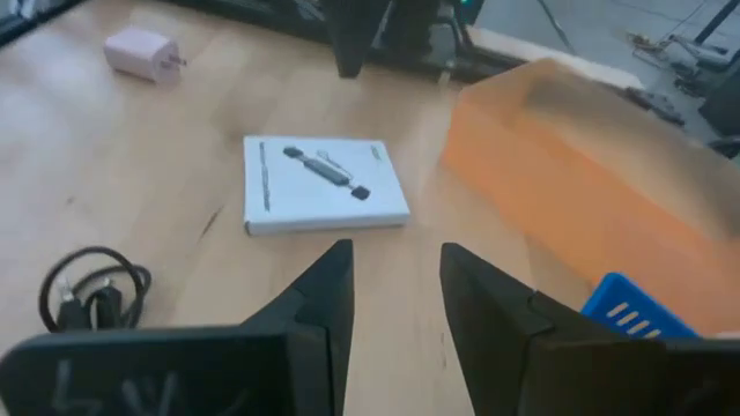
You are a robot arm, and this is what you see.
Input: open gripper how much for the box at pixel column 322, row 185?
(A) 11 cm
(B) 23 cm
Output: (A)
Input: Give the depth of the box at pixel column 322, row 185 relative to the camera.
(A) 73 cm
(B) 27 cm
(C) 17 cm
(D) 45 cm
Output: (B)
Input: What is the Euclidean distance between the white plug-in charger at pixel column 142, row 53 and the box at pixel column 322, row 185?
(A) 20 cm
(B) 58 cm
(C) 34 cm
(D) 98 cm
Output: (A)
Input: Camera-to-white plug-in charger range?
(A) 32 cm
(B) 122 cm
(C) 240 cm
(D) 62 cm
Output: (A)
